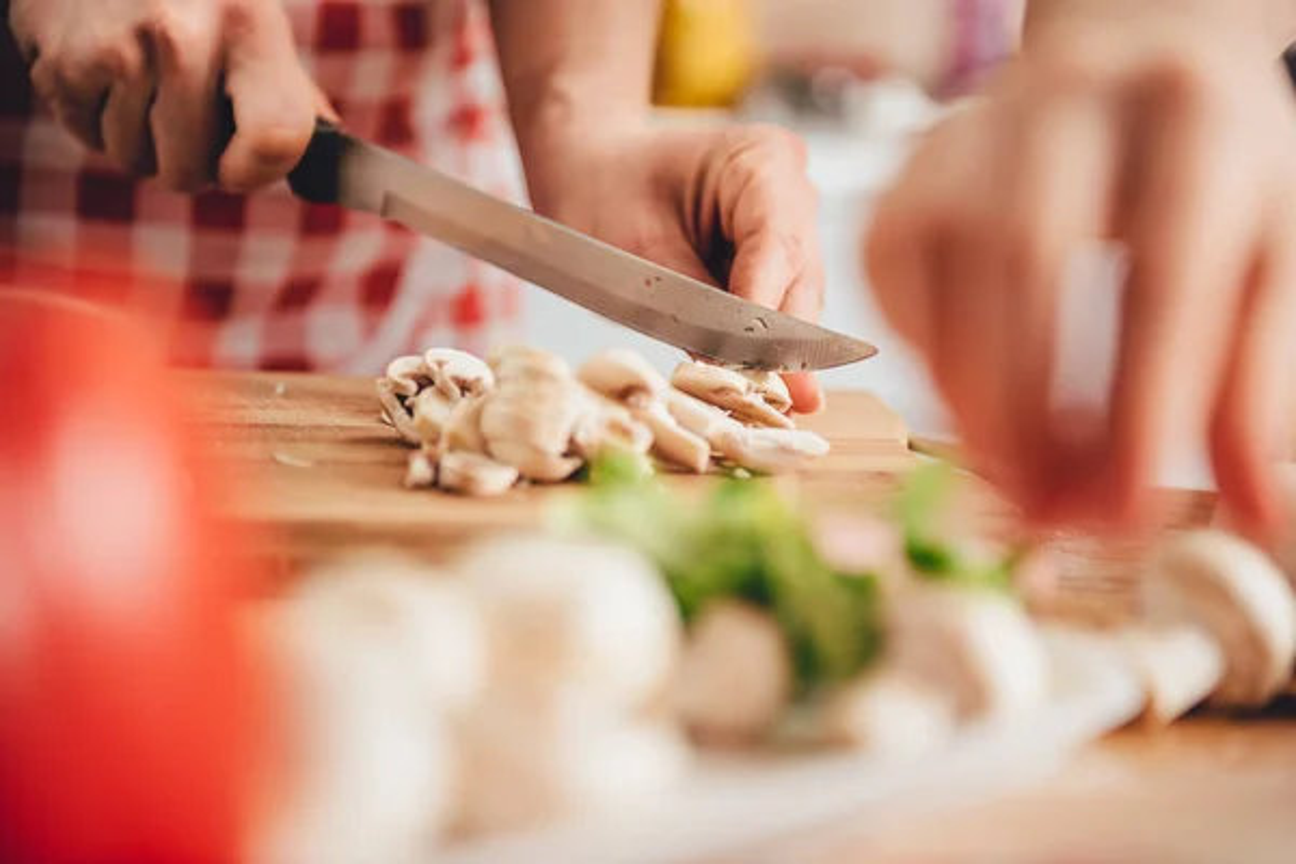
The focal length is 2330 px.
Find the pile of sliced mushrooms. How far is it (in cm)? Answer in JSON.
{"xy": [579, 417], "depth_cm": 69.0}
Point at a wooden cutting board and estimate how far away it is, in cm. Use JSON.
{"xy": [363, 465], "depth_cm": 72.3}
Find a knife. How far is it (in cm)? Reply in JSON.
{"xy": [564, 260], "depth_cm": 76.7}
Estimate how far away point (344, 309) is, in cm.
99.4
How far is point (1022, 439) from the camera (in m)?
0.502
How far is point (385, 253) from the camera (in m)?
1.002
